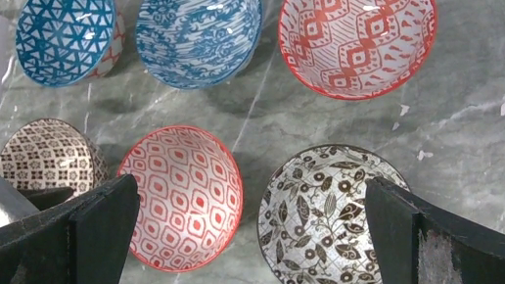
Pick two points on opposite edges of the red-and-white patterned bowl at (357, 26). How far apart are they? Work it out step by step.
Real size ≈ 11.7 cm
Opposite edges: (279, 25), (436, 25)
Size in pixels = 436 - 279 = 157 px
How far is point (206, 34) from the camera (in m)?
0.377
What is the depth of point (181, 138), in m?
0.333
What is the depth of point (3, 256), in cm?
7.1
